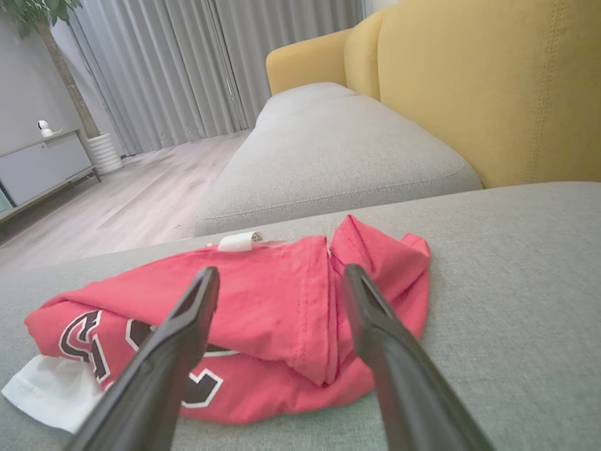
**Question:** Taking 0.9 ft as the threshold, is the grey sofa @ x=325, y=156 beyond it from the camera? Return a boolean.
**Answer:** true

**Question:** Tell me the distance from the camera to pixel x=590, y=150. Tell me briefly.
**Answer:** The camera's distance to pixel x=590, y=150 comes out to 1.5 ft.

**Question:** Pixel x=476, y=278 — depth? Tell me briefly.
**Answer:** The picture puts pixel x=476, y=278 at a depth of 0.8 ft.

